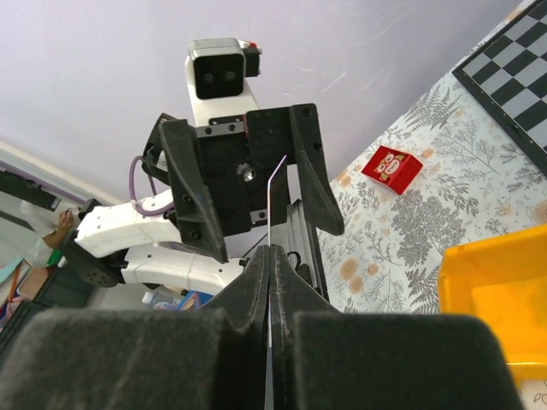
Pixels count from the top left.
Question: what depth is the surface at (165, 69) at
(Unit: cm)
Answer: The depth is 65.5 cm.

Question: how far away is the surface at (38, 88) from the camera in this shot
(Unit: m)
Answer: Estimated at 0.662 m.

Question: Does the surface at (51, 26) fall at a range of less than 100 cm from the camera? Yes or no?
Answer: yes

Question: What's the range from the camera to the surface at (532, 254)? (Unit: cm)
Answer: Close to 31.6 cm.

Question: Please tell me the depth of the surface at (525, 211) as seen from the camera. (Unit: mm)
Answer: I'd say 391 mm.

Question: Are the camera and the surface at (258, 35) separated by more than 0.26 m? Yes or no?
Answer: yes

